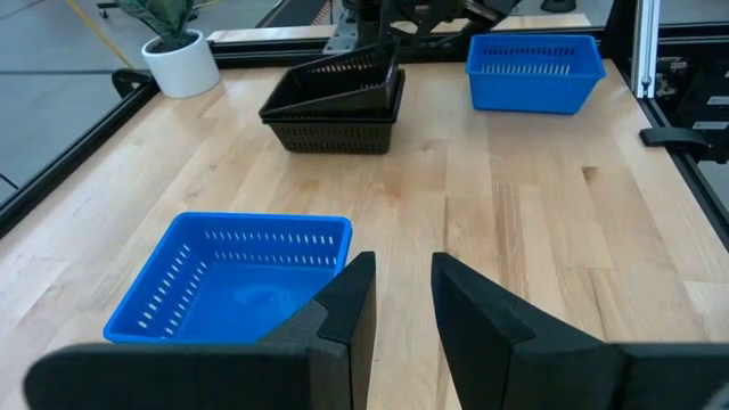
(1) By what amount is point x=25, y=57 deeper than point x=456, y=344 (mm)?
Solution: 3265 mm
(2) Is point x=601, y=357 more remote from the camera than point x=256, y=46? (Y/N)
Solution: N
(3) Guess how far point x=589, y=162 is from the lens. In mm, please.
Solution: 402 mm
(4) Depth reading at point x=589, y=119 (mm)?
Solution: 455 mm
(5) Say how far point x=456, y=344 is from point x=589, y=119. In mm, please.
Solution: 473 mm
